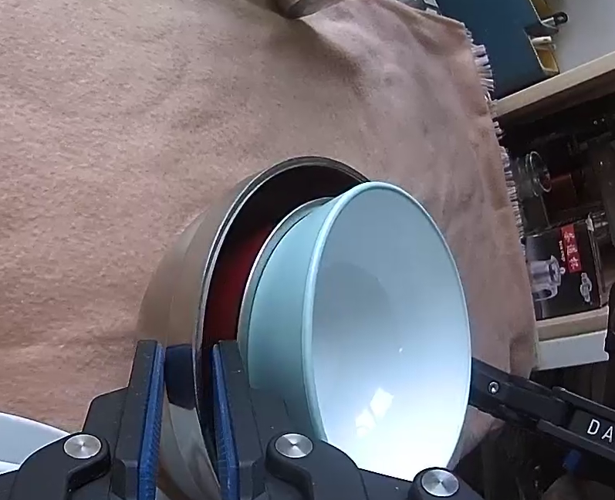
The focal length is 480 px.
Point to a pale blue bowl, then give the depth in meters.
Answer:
[359, 322], 0.181 meters

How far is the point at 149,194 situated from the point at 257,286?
0.09 meters

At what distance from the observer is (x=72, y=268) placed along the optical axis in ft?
0.53

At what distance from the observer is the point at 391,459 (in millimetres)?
163

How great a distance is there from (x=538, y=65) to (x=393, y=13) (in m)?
0.23

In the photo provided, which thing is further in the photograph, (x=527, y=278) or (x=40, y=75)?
(x=527, y=278)

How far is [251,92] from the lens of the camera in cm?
25.8

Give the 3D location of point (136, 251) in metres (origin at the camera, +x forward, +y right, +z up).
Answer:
(0.185, -0.069, -0.001)

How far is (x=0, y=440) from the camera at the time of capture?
0.11 metres

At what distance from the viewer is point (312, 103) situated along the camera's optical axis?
0.30 metres

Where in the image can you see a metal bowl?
(178,283)

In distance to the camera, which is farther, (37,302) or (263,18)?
(263,18)

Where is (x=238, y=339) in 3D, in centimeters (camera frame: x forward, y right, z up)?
(12.8, -1.8, -2.5)

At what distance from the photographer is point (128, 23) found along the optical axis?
0.669ft

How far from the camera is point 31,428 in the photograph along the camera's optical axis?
116 millimetres

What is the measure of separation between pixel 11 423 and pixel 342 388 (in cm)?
11.3

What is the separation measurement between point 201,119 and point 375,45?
0.768ft

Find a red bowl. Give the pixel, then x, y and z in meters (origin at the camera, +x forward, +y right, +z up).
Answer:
(232,260), at (0.138, -0.022, -0.003)

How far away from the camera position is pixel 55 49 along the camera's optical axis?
0.560 ft

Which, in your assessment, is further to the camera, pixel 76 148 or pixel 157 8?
pixel 157 8
